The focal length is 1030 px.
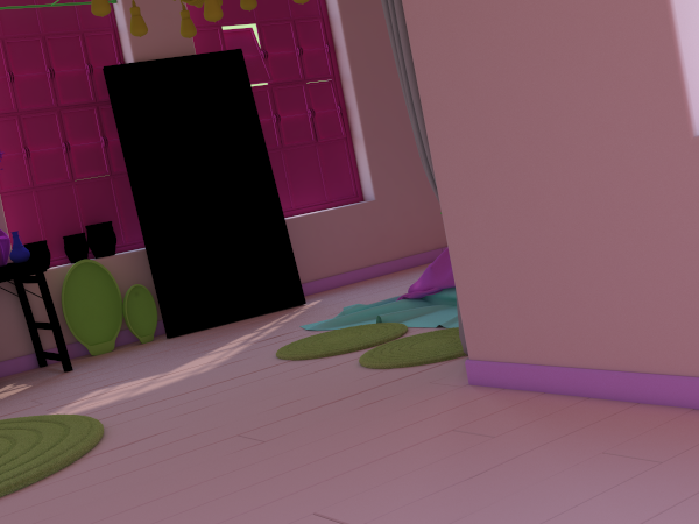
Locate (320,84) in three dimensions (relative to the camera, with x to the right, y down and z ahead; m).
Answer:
(-0.27, -1.67, 9.68)

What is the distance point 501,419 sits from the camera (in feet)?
12.7

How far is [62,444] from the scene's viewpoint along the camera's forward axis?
4813mm

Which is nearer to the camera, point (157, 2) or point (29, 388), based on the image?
point (29, 388)

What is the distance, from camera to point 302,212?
950 cm

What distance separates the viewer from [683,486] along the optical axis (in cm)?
281

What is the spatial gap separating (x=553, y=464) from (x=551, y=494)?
10.5 inches

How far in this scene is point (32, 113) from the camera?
8.26 m

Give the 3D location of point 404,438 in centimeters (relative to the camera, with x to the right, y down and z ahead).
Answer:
(21, 66, 390)

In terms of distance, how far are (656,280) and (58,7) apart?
20.6ft

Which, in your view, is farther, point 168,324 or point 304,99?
point 304,99

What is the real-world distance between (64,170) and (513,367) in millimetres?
5196

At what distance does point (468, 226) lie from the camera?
14.2 ft

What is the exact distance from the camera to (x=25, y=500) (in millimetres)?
4179

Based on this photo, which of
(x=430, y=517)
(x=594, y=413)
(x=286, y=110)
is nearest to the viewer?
(x=430, y=517)

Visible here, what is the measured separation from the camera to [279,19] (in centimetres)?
943

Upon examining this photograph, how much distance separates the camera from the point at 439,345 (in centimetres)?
547

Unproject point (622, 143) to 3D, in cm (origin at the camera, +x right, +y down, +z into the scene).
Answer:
(95, -41, 352)

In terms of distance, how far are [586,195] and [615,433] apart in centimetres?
88

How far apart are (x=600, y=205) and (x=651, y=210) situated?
0.24m

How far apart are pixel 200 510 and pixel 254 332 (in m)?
4.07

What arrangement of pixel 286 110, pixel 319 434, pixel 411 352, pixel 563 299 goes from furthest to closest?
pixel 286 110
pixel 411 352
pixel 319 434
pixel 563 299

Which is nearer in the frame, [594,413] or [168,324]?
[594,413]
